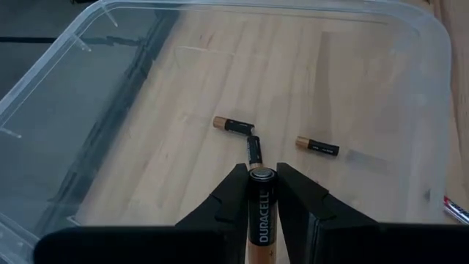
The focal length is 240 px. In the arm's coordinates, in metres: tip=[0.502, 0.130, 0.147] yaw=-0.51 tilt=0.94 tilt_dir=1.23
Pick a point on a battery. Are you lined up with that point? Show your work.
Battery: pixel (261, 209)
Spot straight below the gripper: (258, 175)
Offset right in the picture ≈ 0.002 m
Offset up in the picture ≈ -0.016 m
Picture right, in the arm's axes = (cos(yaw), sin(yaw)) = (cos(-0.51), sin(-0.51)) = (0.873, -0.488)
Picture up, in the arm's axes = (-sin(yaw), cos(yaw)) = (0.488, 0.873)
Move = offset right · picture right + offset up · picture up = 0.002 · (0.873, -0.488) + (-0.016) · (0.488, 0.873) = (-0.006, -0.015) m
New position = tip + move = (0.502, 0.130) + (-0.006, -0.015) = (0.496, 0.115) m
Length of the move = √((-0.006)² + (-0.015)²) = 0.016 m
Lined up (within 0.02 m)? 0.016 < 0.02, so yes
